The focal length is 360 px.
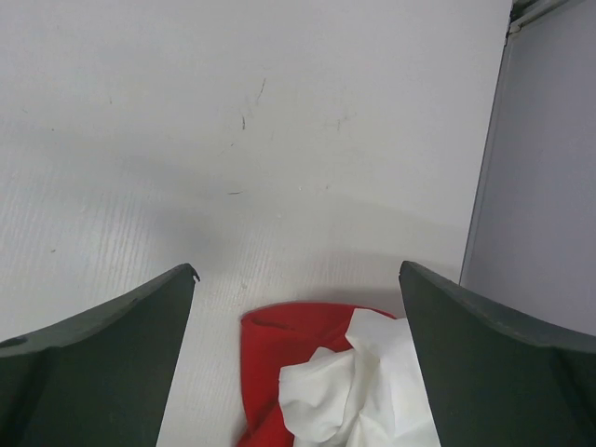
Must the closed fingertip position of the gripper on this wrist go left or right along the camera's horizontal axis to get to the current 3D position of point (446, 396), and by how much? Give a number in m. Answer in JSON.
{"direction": "right", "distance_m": 0.045}

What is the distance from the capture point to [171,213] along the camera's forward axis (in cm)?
33.0

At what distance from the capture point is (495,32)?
1.473ft

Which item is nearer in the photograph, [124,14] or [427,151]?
[124,14]

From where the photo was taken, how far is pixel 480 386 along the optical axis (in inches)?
3.37

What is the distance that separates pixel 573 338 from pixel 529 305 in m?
0.403

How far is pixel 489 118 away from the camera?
0.448 m

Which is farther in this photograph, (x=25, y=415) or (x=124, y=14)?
(x=124, y=14)

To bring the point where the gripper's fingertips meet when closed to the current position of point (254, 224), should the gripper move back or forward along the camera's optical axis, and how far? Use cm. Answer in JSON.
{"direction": "forward", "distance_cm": 20.5}

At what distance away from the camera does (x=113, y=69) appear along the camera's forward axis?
313 millimetres

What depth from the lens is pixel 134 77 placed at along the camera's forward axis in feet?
1.044

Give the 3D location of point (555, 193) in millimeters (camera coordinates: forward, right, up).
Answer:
(411, 293, 40)

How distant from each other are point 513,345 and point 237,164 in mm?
307

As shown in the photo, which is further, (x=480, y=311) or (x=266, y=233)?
(x=266, y=233)

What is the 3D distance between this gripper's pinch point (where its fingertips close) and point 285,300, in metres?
0.223

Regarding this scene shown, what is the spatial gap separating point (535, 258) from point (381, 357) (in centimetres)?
27.4

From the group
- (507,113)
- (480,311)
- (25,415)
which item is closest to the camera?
(25,415)

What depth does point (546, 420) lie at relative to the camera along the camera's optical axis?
0.064 meters

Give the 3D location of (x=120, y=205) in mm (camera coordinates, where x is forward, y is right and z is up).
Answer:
(316, -156, 20)

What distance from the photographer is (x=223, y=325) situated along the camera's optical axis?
34.6 cm

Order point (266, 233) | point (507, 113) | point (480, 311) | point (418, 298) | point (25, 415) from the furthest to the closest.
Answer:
point (507, 113) → point (266, 233) → point (418, 298) → point (480, 311) → point (25, 415)

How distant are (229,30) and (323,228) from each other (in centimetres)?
21.3

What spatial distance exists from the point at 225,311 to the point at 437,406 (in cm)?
26.0

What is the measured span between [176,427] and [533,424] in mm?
342

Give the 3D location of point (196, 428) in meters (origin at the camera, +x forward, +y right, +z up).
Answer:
(0.339, -0.096, -0.188)

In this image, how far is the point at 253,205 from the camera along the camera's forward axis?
35.4cm

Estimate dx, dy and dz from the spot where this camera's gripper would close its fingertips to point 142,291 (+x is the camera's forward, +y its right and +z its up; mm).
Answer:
(-40, -46, -2)
